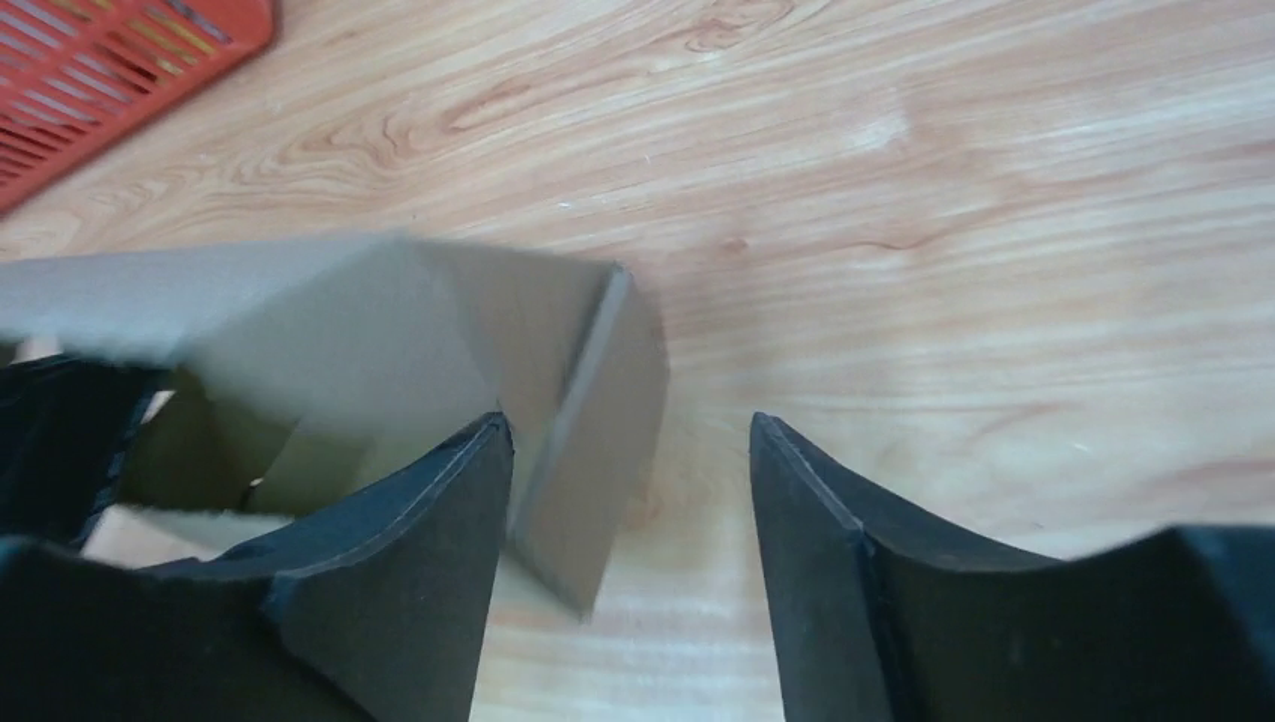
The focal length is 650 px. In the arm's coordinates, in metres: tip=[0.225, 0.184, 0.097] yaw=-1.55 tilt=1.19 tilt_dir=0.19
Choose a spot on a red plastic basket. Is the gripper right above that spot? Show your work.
Red plastic basket: at (104, 59)
Where the gripper would land: (716, 472)
Error right in the image ≈ -0.336 m
Error up in the image ≈ 0.243 m
Image right, in the arm's axes = (cos(yaw), sin(yaw)) = (cos(-1.55), sin(-1.55)) = (0.021, -1.000)
Image up, in the arm's axes = (-sin(yaw), cos(yaw)) = (1.000, 0.021)
Move = error right × image right + error up × image up = -0.336 × (0.021, -1.000) + 0.243 × (1.000, 0.021) = (0.236, 0.341) m
Target = tip + move = (0.225, 0.184) + (0.236, 0.341) = (0.461, 0.525) m
Distance to move = √(0.236² + 0.341²) = 0.415 m
Lined up (within 0.02 m)? 0.415 ≥ 0.02, so no
